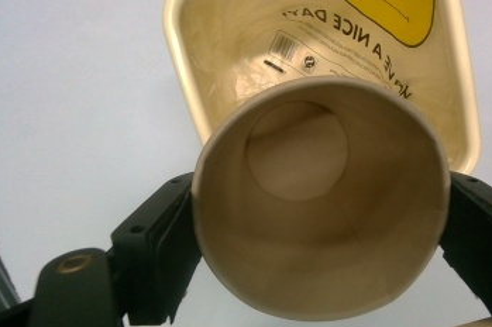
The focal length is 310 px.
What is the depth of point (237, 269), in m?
0.090
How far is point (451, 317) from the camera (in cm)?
38.6
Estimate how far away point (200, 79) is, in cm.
17.6
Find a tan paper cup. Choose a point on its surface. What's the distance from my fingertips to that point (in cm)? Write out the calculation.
Where the fingertips would meet: at (316, 189), depth ≈ 11.4 cm
Tan paper cup: at (322, 179), depth ≈ 16.5 cm
Forward = object depth − fingertip depth = 16.5 − 11.4 = 5.1 cm
Right of the fingertips ≈ 0.7 cm
Down from the fingertips ≈ -0.2 cm
Distance = √(forward² + right² + down²) = √(5.1² + 0.7² + (-0.2)²) = 5.2 cm
